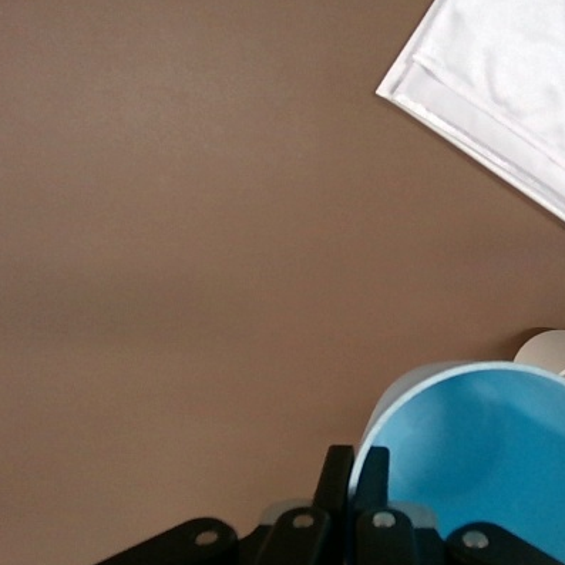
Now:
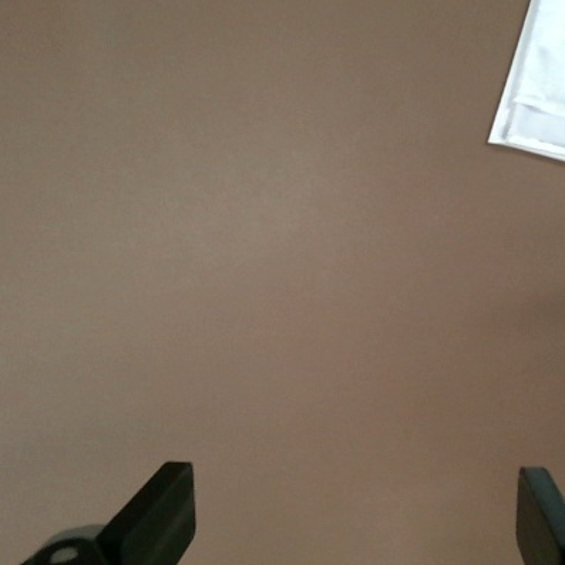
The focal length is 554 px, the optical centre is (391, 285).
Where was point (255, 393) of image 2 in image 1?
[50, 284]
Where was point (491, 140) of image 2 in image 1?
[379, 91]
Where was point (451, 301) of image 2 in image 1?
[291, 247]
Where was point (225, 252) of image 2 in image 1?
[52, 118]
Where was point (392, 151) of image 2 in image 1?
[270, 67]
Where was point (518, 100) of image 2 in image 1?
[417, 58]
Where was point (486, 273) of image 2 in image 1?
[333, 229]
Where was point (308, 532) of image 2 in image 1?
[74, 446]
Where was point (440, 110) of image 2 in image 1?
[335, 40]
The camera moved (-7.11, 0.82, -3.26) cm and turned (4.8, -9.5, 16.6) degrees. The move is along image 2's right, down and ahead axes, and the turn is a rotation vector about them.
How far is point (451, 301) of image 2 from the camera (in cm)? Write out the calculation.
Match in image 1: (291, 247)
Lens distortion: small
Without the rotation = (291, 247) rotated by (-4.8, 9.5, -16.6) degrees = (383, 310)
Shift in x = 383 - 451 = -68 px
Pixels from centre = 383 - 391 = -8 px
Depth = (focal length · move right - pixels from centre · move ahead) / shift = (554 · (-7.11) - (-8) · (-3.26)) / (-68) = (-3938.94 - 26.08) / (-68) = -3965.02 / (-68) = 58.3 cm
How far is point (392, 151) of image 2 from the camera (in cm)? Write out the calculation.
Match in image 1: (270, 67)
Lens distortion: small
Without the rotation = (270, 67) rotated by (-4.8, 9.5, -16.6) degrees = (317, 152)
Shift in x = 317 - 392 = -75 px
Pixels from centre = 317 - 391 = -74 px
Depth = (focal length · move right - pixels from centre · move ahead) / shift = (554 · (-7.11) - (-74) · (-3.26)) / (-75) = (-3938.94 - 241.24) / (-75) = -4180.18 / (-75) = 55.7 cm
